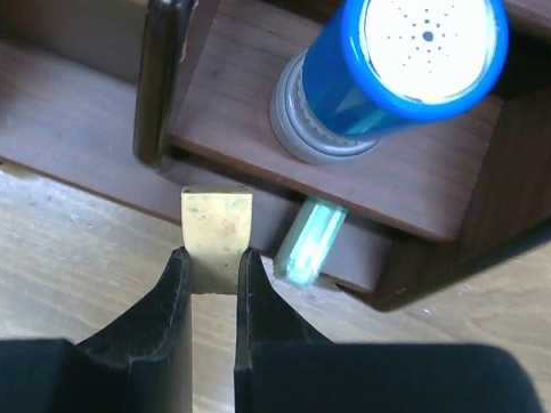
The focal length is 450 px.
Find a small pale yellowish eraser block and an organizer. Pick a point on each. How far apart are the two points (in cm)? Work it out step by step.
Small pale yellowish eraser block: at (216, 212), depth ≈ 13.6 cm
Organizer: at (58, 57), depth ≈ 16.5 cm
Gap across the image ≈ 8.2 cm
Depth gap = 16.5 - 13.6 = 2.9 cm
Straight-line distance = √(gap across the image² + depth gap²) = √(8.2² + 2.9²) = 8.7 cm
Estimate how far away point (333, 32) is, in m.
0.075
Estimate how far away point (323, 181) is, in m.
0.134
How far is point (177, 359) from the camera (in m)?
0.086
